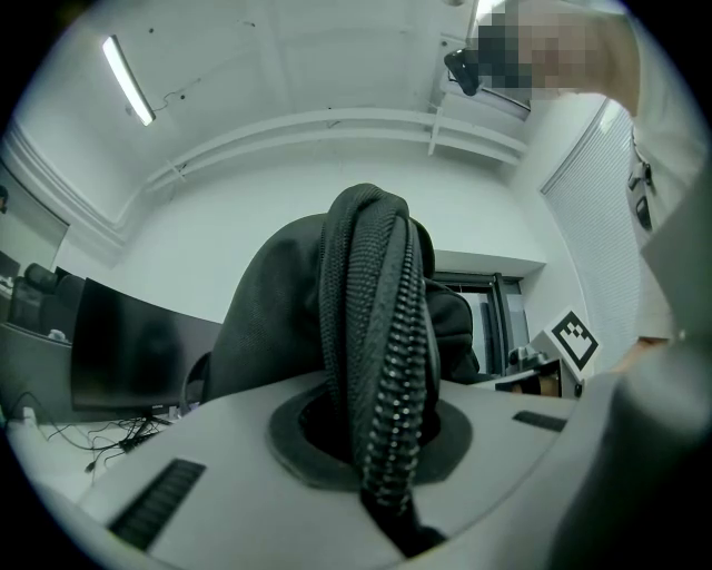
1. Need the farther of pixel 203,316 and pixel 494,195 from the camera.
Pixel 494,195
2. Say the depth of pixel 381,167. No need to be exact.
1322 millimeters
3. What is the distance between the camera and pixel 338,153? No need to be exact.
1427 millimeters
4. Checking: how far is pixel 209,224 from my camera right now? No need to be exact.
1177 millimeters
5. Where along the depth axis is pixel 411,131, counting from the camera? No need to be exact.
1064 millimeters
